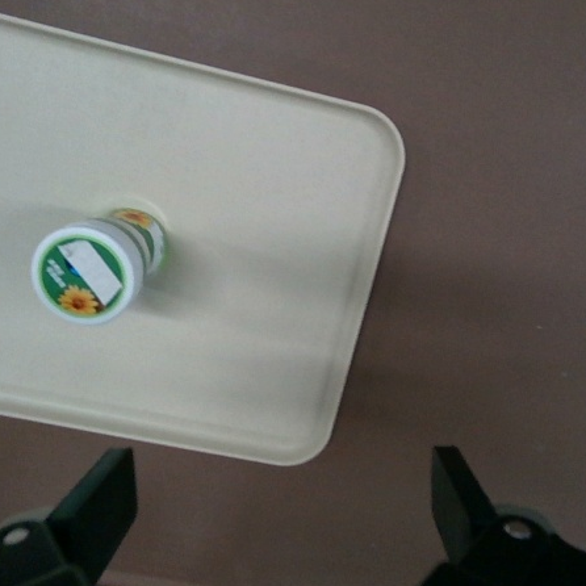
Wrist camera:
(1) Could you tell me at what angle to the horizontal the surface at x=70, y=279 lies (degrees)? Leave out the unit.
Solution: 4
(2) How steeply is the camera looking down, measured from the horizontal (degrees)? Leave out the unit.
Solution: 73
